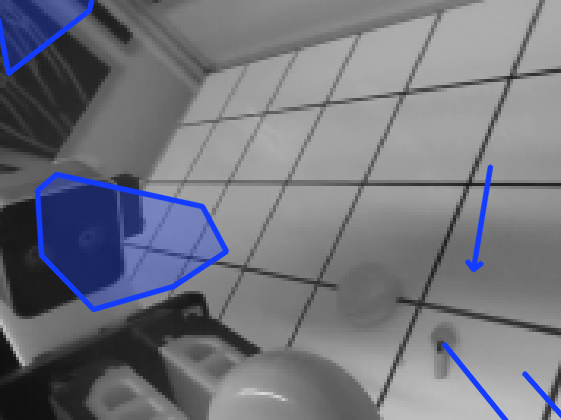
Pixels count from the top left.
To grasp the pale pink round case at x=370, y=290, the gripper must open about 48 mm.
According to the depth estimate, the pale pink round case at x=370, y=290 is 382 mm from the camera.
